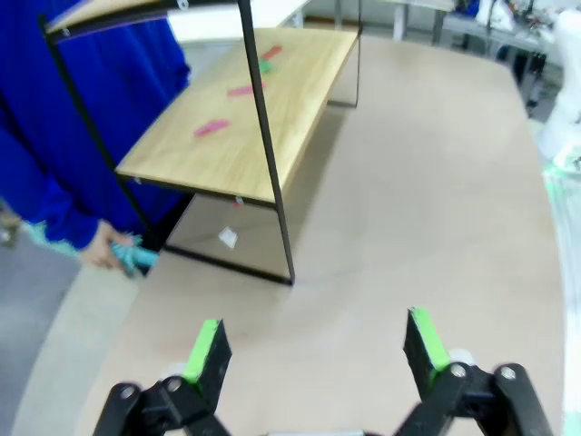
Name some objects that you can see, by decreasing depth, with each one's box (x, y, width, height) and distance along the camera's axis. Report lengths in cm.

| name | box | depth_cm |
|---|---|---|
| red strip | [261, 45, 21, 16] | 47.0 |
| white paper piece | [219, 227, 19, 23] | 47.0 |
| green piece | [259, 60, 14, 14] | 43.6 |
| pink strip | [228, 83, 37, 13] | 40.3 |
| pink strip | [195, 120, 36, 17] | 36.1 |

